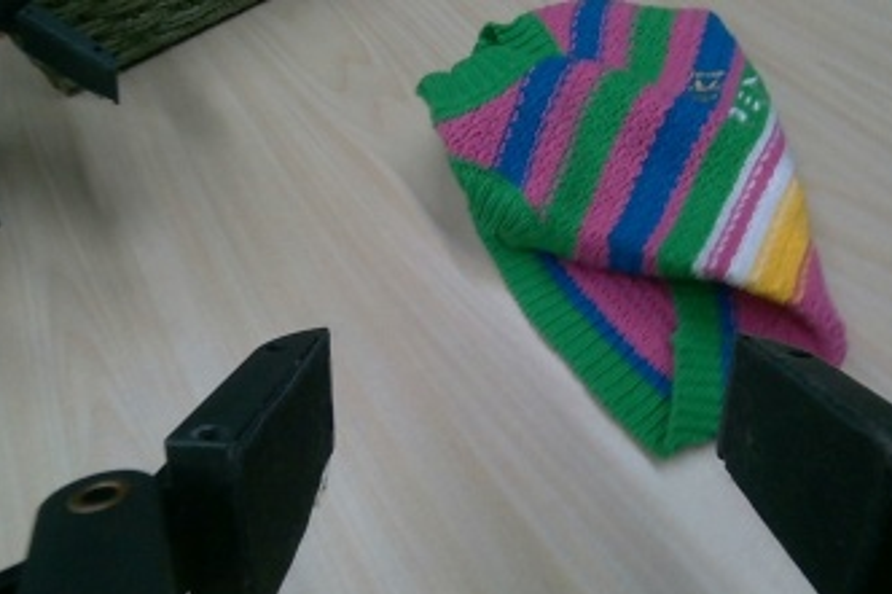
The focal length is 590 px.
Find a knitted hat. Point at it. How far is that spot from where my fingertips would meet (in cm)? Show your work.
Where the fingertips would meet: at (515, 356), depth ≈ 11.2 cm
Knitted hat: at (605, 124), depth ≈ 22.5 cm
Ahead = object depth - fingertip depth = 22.5 - 11.2 = 11.3 cm
Right of the fingertips ≈ 4.4 cm
Down from the fingertips ≈ -8.3 cm
Straight-line distance = √(ahead² + right² + down²) = √(11.3² + 4.4² + (-8.3)²) = 14.7 cm
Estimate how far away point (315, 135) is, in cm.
29.7
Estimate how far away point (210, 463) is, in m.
0.06
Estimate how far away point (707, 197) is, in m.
0.21
